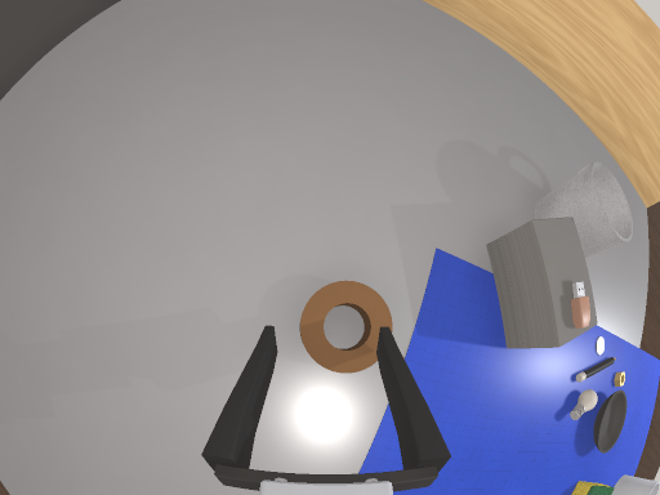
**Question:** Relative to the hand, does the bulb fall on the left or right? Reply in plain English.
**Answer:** I'd say right.

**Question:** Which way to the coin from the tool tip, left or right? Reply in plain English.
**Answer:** I'd say right.

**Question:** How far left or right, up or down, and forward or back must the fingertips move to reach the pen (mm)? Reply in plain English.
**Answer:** Approximately 309 mm to the right, 88 mm down and 6 mm back.

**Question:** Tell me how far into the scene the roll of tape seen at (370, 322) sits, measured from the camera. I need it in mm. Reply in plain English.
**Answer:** Estimated at 184 mm.

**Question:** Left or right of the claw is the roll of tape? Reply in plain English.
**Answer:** I'm going with right.

